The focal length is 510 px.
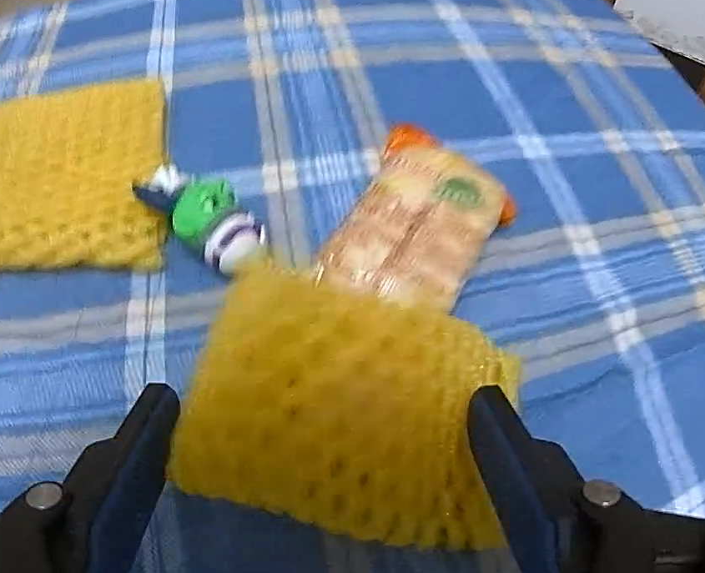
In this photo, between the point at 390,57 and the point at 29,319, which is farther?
the point at 390,57

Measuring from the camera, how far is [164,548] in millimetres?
112

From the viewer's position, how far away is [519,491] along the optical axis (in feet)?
0.273

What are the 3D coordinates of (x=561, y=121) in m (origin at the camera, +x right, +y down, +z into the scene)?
(0.094, -0.073, 0.208)

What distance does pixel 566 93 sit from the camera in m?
0.221

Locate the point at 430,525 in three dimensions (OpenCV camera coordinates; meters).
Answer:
(0.019, 0.056, 0.110)

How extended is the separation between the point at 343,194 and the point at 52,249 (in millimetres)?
99

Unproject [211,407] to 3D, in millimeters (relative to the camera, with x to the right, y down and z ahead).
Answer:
(-30, 26, 105)

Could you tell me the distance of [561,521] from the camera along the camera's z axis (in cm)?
7.1

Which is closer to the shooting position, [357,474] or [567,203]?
[357,474]

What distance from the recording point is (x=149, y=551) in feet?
0.365

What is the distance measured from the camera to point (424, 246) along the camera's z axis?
0.463ft

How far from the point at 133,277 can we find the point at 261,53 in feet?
0.407

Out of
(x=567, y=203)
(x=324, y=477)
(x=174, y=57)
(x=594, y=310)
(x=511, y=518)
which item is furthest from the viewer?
(x=174, y=57)

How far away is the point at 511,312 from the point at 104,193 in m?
0.136

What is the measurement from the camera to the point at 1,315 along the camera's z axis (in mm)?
138

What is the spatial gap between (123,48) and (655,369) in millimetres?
263

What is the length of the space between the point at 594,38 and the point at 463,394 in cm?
25.2

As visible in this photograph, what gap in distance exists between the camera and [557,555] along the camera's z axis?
0.067 meters

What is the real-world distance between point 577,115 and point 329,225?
135mm

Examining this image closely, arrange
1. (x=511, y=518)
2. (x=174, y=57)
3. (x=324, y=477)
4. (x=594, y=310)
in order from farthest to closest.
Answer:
(x=174, y=57) > (x=594, y=310) > (x=324, y=477) > (x=511, y=518)

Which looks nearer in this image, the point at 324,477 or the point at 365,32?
the point at 324,477

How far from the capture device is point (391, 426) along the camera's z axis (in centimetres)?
10.9
